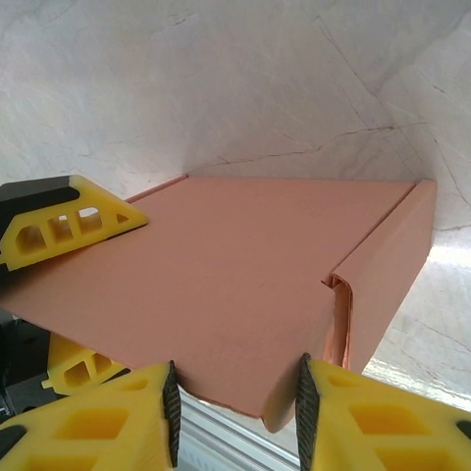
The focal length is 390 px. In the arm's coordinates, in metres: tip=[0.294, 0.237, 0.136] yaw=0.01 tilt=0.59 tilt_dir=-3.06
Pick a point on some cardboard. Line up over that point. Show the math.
Cardboard: at (248, 274)
Spot straight below the gripper: (238, 382)
Gap right in the picture: about -0.018 m (measured parallel to the ground, though from here the point appears right of the landing spot)
Gap up in the picture: about 0.006 m
Picture right, in the arm's axes = (cos(yaw), sin(yaw)) = (cos(0.01), sin(0.01)) = (1.000, 0.010)
Picture up, in the arm's axes = (-sin(yaw), cos(yaw)) = (-0.010, 1.000)
Move = gap right * picture right + gap up * picture up = -0.018 * (1.000, 0.010) + 0.006 * (-0.010, 1.000) = (-0.018, 0.006) m
Target = tip + move = (0.294, 0.237) + (-0.018, 0.006) = (0.276, 0.243) m
Distance to move = sqrt((-0.018)^2 + 0.006^2) = 0.019 m
Lined up before the move (within 0.02 m)? 0.019 < 0.02, so yes
